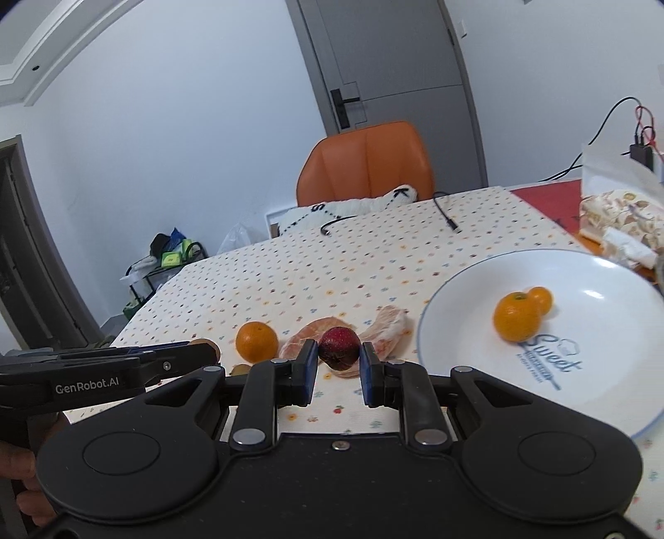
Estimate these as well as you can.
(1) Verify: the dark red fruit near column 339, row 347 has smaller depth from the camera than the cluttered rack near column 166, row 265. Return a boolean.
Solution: true
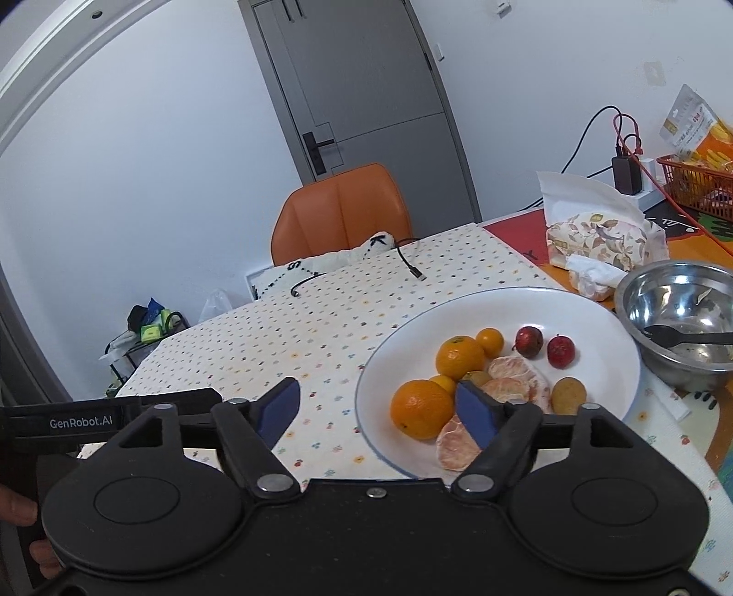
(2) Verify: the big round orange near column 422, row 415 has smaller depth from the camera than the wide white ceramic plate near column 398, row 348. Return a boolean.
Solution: true
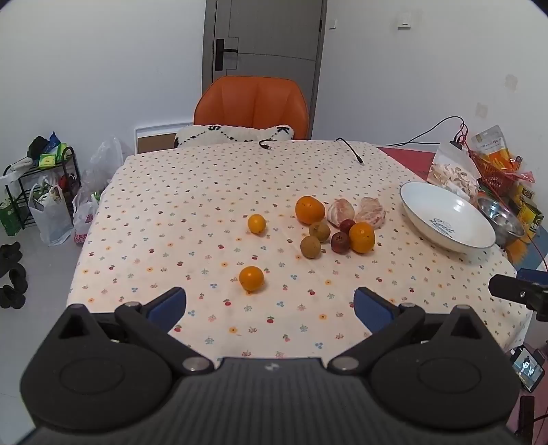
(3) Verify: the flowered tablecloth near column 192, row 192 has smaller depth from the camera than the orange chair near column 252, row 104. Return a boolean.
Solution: true
